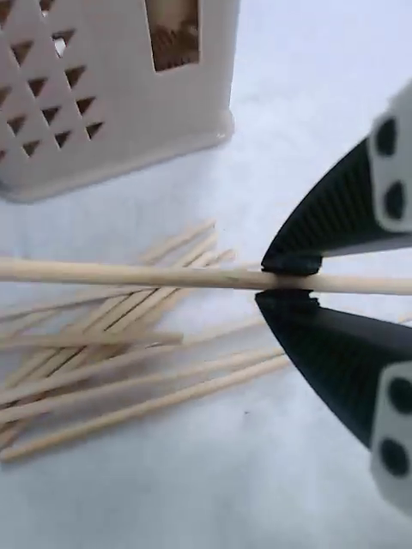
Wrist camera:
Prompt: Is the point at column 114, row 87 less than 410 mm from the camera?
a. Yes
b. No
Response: a

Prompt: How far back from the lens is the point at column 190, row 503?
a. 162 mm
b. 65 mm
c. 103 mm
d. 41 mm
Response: a

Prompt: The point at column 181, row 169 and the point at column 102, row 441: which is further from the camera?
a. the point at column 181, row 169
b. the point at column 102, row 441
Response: a

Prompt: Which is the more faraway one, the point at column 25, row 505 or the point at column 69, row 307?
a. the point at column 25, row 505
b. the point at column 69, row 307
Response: b

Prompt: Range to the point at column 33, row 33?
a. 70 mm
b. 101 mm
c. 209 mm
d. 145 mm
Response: d

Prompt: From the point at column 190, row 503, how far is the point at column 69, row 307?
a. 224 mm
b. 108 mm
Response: b

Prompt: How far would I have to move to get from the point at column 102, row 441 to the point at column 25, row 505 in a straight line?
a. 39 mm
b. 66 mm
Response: a

